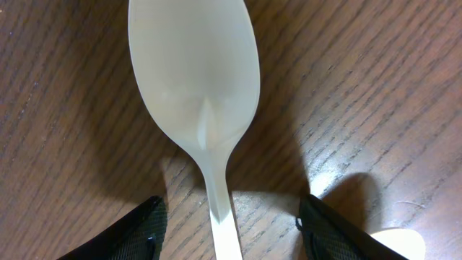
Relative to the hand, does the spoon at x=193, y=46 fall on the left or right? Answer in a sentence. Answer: With respect to the fingers, the spoon at x=193, y=46 is located on the left.
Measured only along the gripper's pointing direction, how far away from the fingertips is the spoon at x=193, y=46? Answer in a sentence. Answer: Along where the gripper points, the separation between its tips and the spoon at x=193, y=46 is 0.7 centimeters.
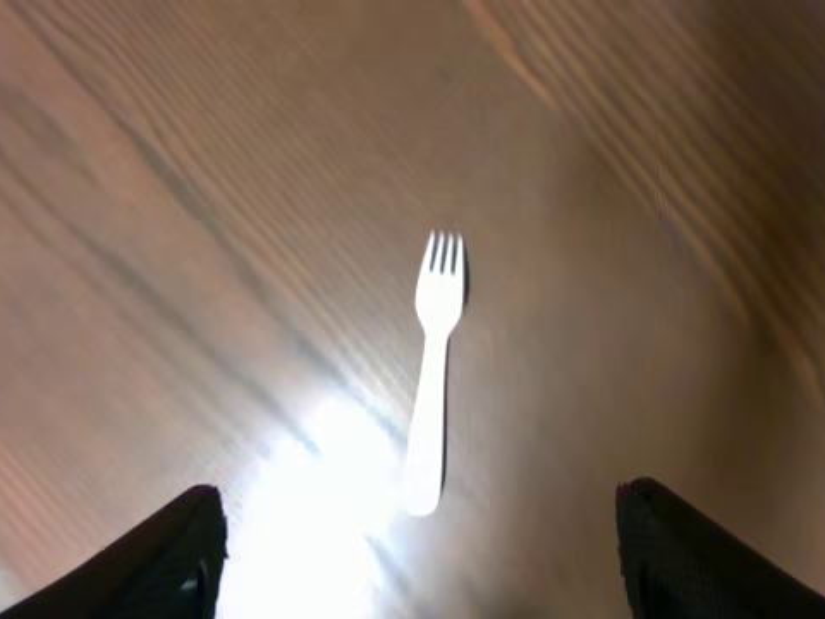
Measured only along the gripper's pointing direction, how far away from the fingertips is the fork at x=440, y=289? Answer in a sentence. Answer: Along where the gripper points, the separation between its tips and the fork is 21.3 centimeters.
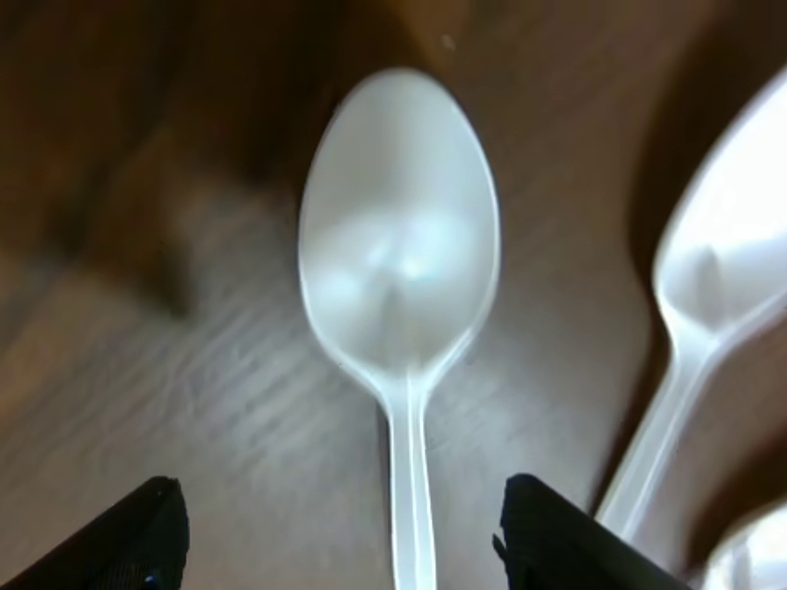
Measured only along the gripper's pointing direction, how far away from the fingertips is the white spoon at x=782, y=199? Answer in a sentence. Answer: Along where the gripper points, the separation between its tips and the white spoon at x=782, y=199 is 4.4 centimeters.
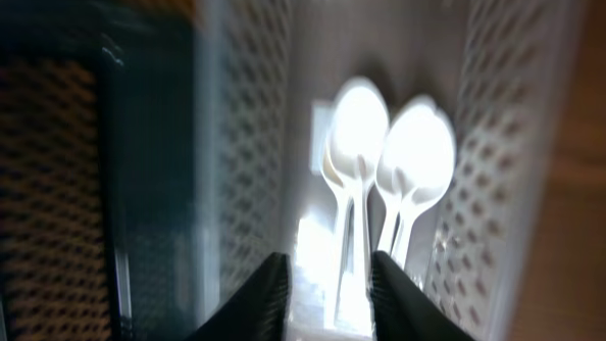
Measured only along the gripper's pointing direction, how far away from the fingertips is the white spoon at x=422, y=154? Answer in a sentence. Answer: Along where the gripper points, the separation between its tips and the white spoon at x=422, y=154 is 10.6 centimeters.
